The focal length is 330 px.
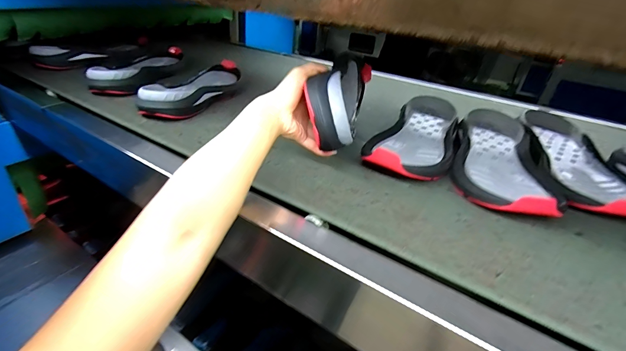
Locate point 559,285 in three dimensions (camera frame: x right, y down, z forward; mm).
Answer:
(234, 105, 325)

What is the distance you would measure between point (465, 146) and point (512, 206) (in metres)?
0.171

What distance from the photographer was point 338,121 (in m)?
0.402

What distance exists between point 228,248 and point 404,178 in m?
0.325

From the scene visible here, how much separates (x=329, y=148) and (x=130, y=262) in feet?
0.893

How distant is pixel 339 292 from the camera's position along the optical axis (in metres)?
0.672

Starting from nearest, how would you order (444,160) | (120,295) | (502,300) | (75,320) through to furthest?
(75,320), (120,295), (502,300), (444,160)

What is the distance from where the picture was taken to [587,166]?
52.3cm

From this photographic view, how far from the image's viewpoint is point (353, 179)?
0.461 metres

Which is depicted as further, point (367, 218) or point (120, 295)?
point (367, 218)

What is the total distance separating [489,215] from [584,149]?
0.912 ft

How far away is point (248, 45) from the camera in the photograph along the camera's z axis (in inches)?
48.44

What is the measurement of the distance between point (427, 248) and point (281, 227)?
0.201 m

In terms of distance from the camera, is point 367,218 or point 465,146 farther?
point 465,146

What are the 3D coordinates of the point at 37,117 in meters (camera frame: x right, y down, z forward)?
(-0.652, -0.137, 0.746)

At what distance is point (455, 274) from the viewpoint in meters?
0.326

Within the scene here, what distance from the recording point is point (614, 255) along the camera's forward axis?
0.374m

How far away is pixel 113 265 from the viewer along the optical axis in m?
0.222

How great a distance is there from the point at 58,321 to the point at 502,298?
34.3 cm

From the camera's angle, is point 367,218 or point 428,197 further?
point 428,197

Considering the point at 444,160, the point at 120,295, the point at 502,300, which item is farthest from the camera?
the point at 444,160

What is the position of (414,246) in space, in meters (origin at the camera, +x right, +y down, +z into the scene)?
(0.107, 0.076, 0.354)

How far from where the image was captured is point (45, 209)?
104.8 cm
